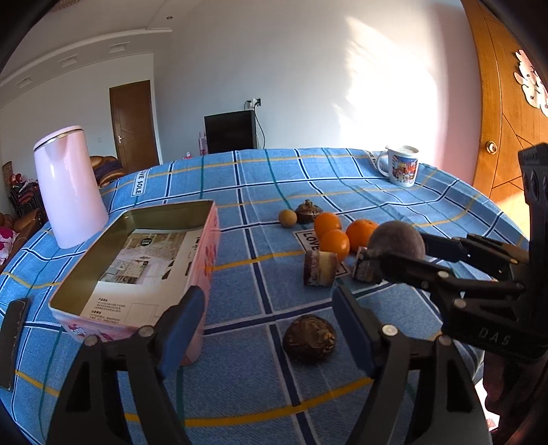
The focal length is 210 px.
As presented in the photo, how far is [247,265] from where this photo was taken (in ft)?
0.735

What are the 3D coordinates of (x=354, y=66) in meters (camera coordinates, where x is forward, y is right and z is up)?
(0.895, 0.529, 1.030)

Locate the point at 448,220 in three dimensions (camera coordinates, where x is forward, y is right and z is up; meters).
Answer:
(0.298, 0.353, 0.026)

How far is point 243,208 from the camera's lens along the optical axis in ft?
1.129

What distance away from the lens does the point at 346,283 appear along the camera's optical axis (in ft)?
0.639

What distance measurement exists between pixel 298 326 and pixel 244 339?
4.6 cm

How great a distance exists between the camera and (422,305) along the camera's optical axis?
15.6 centimetres

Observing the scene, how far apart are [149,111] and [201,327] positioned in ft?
15.294

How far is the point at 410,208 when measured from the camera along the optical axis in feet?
1.111

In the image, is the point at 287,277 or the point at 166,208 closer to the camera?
the point at 287,277

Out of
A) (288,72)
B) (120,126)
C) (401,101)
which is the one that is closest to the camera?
(401,101)

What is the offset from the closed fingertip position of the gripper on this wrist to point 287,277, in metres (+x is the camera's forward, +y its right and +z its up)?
(0.075, 0.019, -0.008)

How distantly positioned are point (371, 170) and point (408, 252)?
1.497 feet

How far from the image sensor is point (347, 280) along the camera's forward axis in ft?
0.652

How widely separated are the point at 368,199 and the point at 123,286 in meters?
0.415

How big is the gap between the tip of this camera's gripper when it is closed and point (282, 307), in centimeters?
5.4

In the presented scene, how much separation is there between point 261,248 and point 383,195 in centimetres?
29.8

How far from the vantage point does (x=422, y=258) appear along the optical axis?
125 millimetres

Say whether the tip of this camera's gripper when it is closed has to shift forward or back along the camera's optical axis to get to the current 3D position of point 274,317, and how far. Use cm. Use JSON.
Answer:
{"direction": "forward", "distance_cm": 3.5}

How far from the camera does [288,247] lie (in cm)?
24.8

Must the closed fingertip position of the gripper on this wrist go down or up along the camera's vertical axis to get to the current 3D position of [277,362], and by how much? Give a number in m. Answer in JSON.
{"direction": "down", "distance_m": 0.058}

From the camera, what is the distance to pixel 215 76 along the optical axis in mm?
1770

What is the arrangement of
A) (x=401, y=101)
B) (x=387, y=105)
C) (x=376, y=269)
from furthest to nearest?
(x=387, y=105) > (x=401, y=101) > (x=376, y=269)

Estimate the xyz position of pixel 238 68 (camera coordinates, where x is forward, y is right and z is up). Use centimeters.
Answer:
(151.8, -27.7, 156.9)

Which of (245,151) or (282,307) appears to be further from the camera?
(245,151)

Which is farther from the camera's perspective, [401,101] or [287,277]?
[401,101]

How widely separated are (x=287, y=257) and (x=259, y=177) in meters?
0.265
